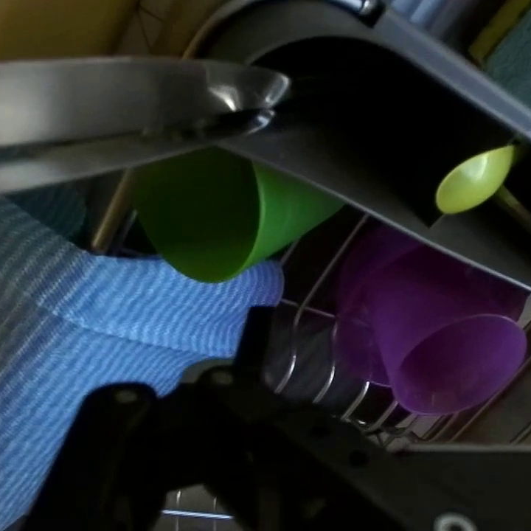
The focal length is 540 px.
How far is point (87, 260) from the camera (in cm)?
21.2
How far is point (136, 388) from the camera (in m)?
0.110
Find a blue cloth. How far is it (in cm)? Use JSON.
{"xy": [18, 321], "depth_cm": 22.2}
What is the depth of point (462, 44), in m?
0.281
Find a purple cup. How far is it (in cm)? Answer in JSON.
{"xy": [428, 332], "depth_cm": 26.9}
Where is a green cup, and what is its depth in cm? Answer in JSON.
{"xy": [225, 211], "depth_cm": 21.3}
